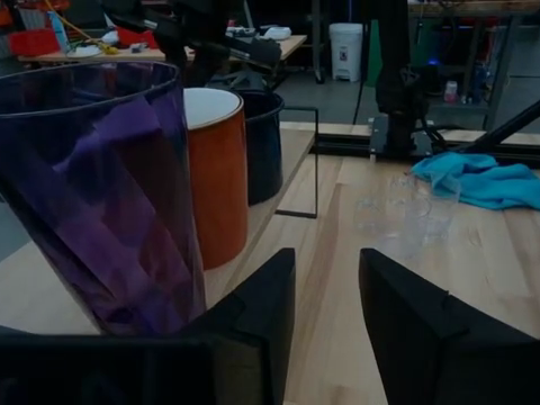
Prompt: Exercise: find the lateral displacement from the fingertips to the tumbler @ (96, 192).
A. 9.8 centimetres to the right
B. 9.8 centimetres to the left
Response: B. 9.8 centimetres to the left

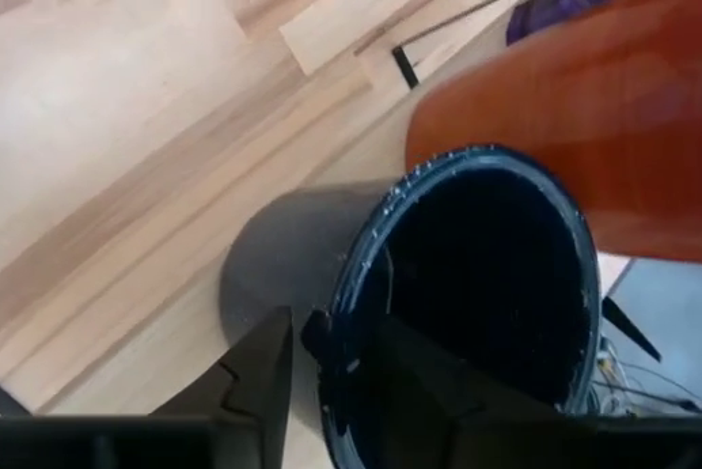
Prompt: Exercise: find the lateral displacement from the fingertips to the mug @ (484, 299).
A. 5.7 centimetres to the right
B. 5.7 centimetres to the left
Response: A. 5.7 centimetres to the right

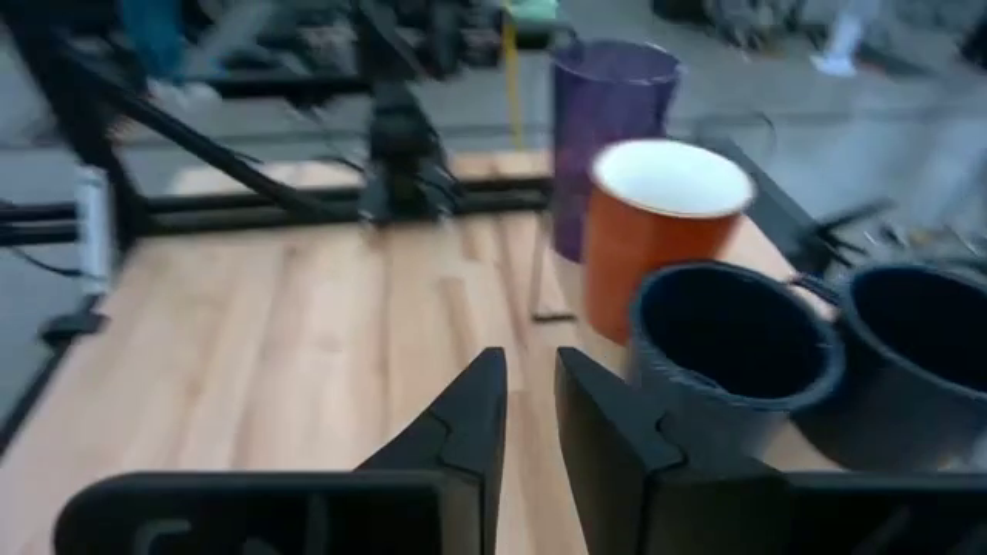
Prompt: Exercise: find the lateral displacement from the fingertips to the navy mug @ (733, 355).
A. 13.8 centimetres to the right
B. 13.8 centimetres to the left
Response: A. 13.8 centimetres to the right

